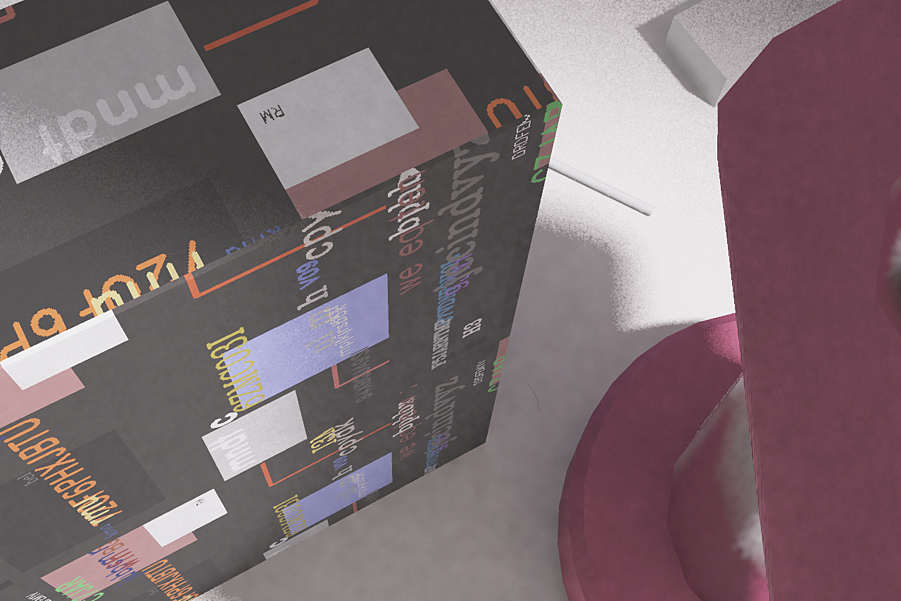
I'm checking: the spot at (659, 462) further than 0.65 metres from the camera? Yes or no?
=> No.
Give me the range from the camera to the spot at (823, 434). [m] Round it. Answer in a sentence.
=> The camera is separated from the spot at (823, 434) by 0.20 metres.
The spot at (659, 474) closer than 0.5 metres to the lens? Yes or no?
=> Yes.
